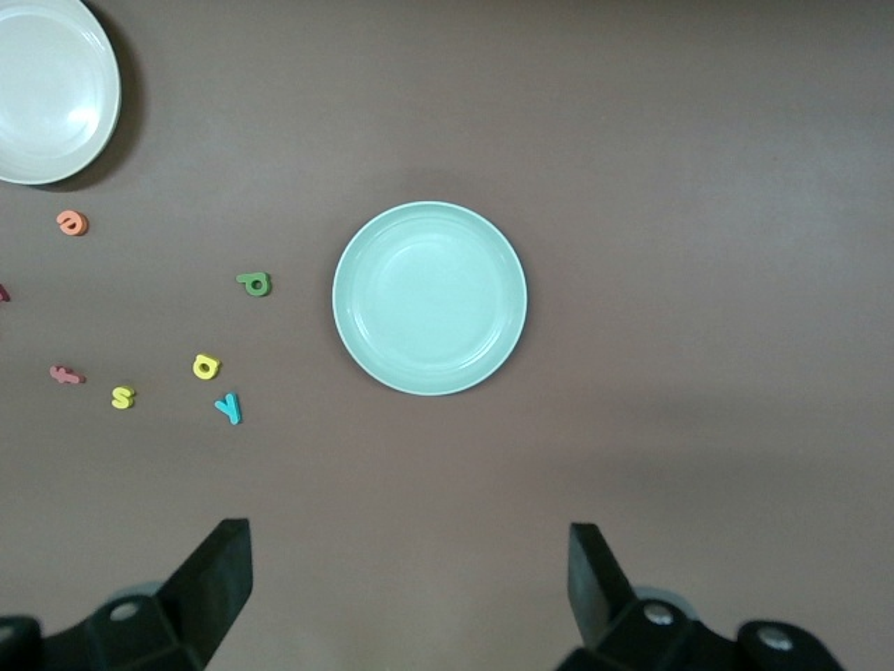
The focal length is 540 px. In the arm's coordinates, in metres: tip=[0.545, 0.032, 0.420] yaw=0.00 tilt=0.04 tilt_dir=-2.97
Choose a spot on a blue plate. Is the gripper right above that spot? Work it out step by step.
Blue plate: pixel (429, 292)
Going straight down, the gripper lands at: (450, 345)
Error right in the image: about -0.021 m
Error up in the image: about 0.056 m
Image right, in the arm's axes = (cos(yaw), sin(yaw)) = (cos(0.00), sin(0.00)) = (1.000, 0.000)
Image up, in the arm's axes = (-sin(yaw), cos(yaw)) = (0.000, 1.000)
Move = error right * image right + error up * image up = -0.021 * (1.000, 0.000) + 0.056 * (0.000, 1.000) = (-0.021, 0.056) m
Target = tip + move = (0.545, 0.032) + (-0.021, 0.056) = (0.524, 0.088) m
Distance to move = sqrt((-0.021)^2 + 0.056^2) = 0.060 m
Lined up (within 0.02 m)? 0.060 >= 0.02, so no
